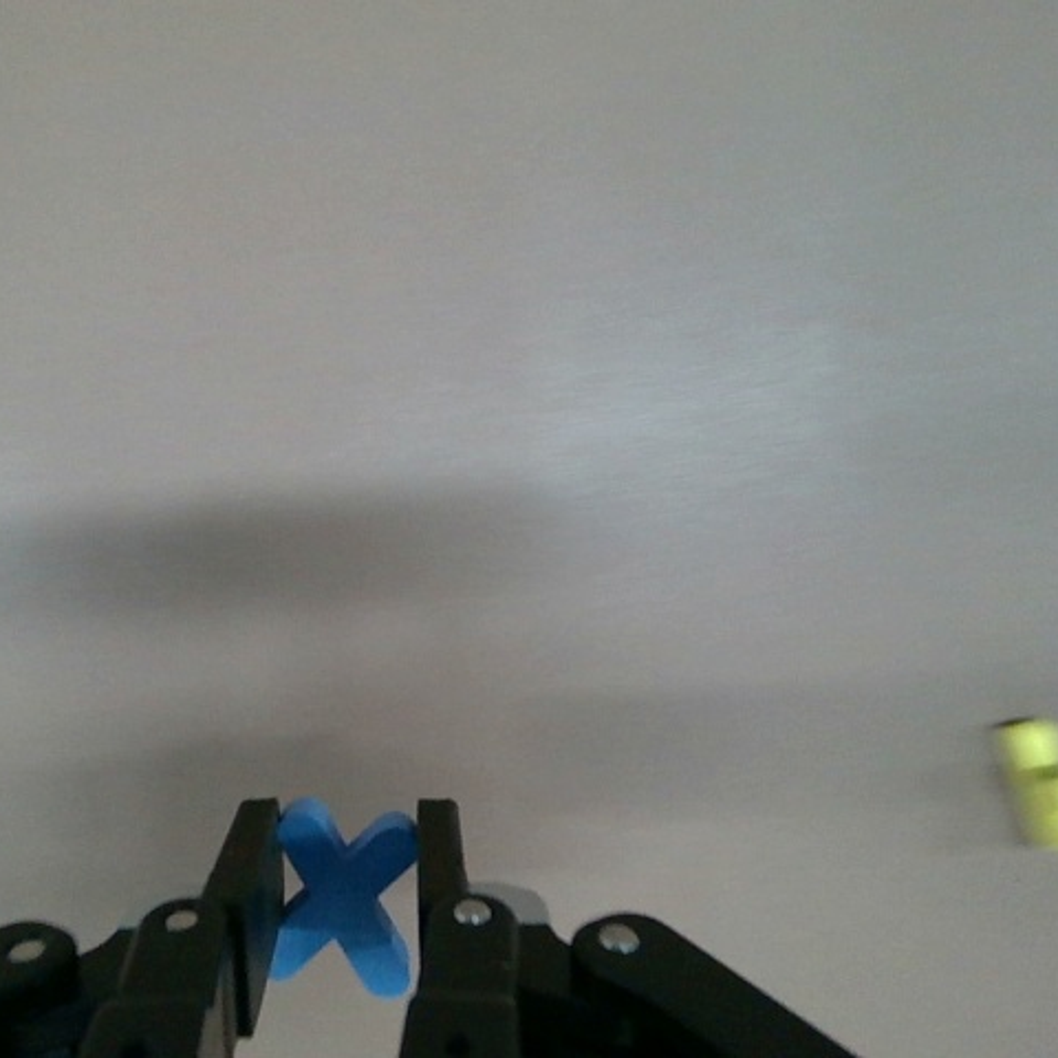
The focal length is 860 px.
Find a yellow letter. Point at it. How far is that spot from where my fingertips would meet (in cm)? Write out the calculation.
Where the fingertips would meet: pixel (347, 842), depth ≈ 16.4 cm
Yellow letter: pixel (1052, 794), depth ≈ 21.4 cm
Forward = object depth - fingertip depth = 21.4 - 16.4 = 5.0 cm
Right of the fingertips ≈ 17.5 cm
Down from the fingertips ≈ 0.7 cm
Distance = sqrt(forward^2 + right^2 + down^2) = sqrt(5.0^2 + 17.5^2 + 0.7^2) = 18.2 cm
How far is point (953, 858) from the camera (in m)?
0.22
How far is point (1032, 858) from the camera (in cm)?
22.3
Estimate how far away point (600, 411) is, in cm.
22.3
